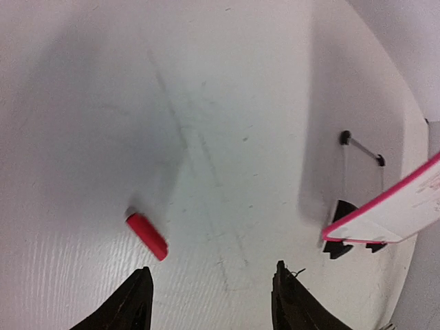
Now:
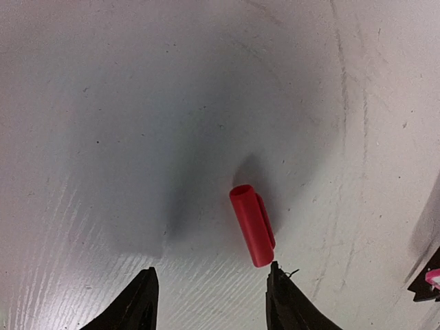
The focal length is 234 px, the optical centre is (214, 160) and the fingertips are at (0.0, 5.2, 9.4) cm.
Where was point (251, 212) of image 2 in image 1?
[145, 228]
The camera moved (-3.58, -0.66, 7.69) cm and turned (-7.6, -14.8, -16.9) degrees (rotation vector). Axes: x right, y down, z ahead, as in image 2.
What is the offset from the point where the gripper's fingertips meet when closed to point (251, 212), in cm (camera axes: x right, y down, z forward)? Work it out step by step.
Match in image 1: (145, 228)
Lens distortion: too large to triangulate
Estimated depth ≈ 10.2 cm
Right of the camera = (x - centre x) * depth / focal length = (251 - 214) * 10.2 / 234 = 1.6 cm
Down from the camera = (y - centre y) * depth / focal length = (212 - 160) * 10.2 / 234 = 2.3 cm
Offset = (right, down, depth) - fingertips = (1.6, 2.3, 10.2) - (0.0, 5.2, 9.4) = (1.6, -2.9, 0.8) cm
Between the fingers? no
